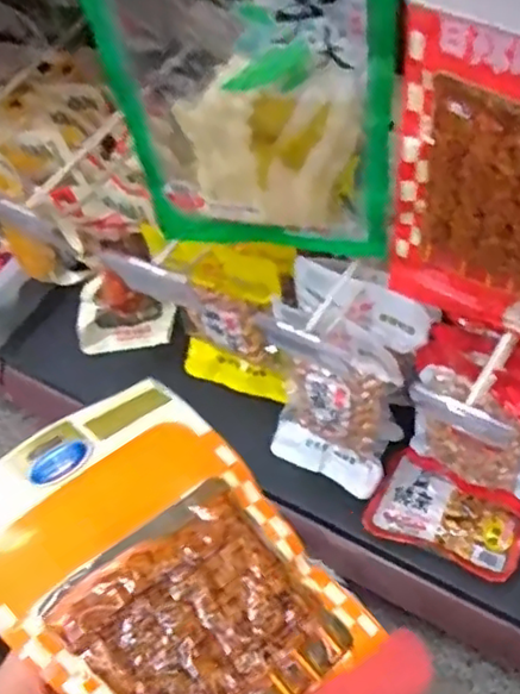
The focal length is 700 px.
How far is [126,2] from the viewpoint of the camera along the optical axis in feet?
1.596

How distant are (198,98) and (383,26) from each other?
0.415ft

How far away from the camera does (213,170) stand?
0.554 metres

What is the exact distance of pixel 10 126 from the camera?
0.841 meters

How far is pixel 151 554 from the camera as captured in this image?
1.301 feet

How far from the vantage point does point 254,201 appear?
563 mm

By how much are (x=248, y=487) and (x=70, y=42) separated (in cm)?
57.3

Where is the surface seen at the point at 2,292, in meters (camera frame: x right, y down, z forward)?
(-0.309, -0.049, 0.977)

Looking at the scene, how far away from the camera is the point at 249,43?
1.526 feet

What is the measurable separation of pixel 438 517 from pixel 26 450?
43.8 centimetres

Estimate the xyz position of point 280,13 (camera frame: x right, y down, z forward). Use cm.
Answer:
(1.7, -17.0, 44.5)

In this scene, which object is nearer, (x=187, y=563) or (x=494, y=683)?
(x=187, y=563)

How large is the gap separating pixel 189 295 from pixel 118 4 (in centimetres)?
24.7

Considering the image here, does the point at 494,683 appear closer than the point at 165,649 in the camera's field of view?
No

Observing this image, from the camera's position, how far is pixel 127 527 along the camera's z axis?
0.408 meters

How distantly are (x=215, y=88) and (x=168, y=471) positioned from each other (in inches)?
9.26

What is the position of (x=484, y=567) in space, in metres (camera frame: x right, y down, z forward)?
(0.231, 0.225, 0.669)

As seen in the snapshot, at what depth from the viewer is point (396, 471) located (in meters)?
0.746

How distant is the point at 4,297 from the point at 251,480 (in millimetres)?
637

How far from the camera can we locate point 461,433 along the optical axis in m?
0.619
